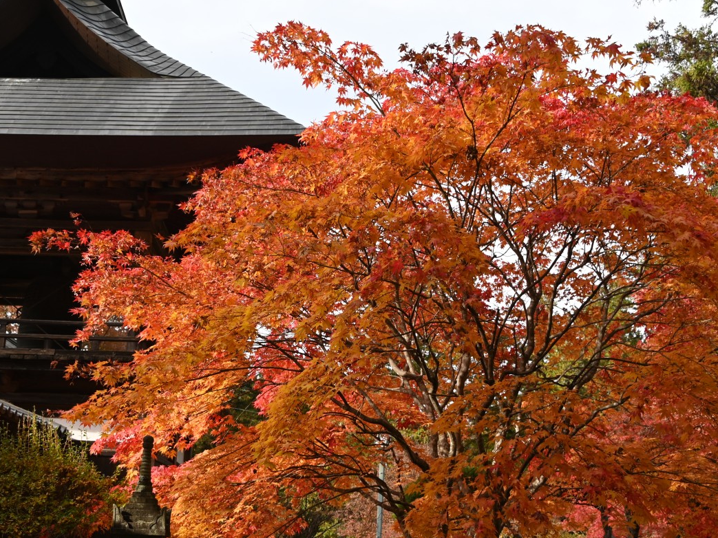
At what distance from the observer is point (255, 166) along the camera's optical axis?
8801mm

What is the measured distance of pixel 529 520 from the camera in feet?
23.9

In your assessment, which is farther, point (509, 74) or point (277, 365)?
point (277, 365)

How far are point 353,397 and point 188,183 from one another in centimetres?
582

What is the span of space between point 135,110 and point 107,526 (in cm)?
729

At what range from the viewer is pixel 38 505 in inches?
321

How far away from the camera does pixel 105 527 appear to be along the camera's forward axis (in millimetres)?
8847

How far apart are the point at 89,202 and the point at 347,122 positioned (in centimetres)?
700

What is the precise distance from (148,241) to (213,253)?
19.4 ft

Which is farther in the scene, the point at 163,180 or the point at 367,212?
the point at 163,180

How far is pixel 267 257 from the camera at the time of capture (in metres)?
7.62

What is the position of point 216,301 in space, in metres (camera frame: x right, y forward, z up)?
(-1.30, 8.34, -0.30)

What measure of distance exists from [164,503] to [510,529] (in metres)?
3.21

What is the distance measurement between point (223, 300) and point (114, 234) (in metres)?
2.35

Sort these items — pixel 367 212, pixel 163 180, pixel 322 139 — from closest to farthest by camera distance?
pixel 367 212 < pixel 322 139 < pixel 163 180

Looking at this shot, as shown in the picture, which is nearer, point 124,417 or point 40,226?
point 124,417

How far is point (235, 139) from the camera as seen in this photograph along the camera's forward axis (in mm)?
13211

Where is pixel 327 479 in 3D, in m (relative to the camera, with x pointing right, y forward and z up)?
(-0.29, 8.40, -1.94)

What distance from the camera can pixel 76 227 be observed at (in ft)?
45.3

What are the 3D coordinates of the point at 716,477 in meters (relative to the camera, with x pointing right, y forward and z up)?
(3.16, 8.22, -1.84)

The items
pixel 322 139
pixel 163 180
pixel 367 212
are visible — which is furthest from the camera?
pixel 163 180

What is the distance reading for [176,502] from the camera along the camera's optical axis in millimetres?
8246

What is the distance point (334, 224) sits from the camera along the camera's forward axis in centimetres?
734
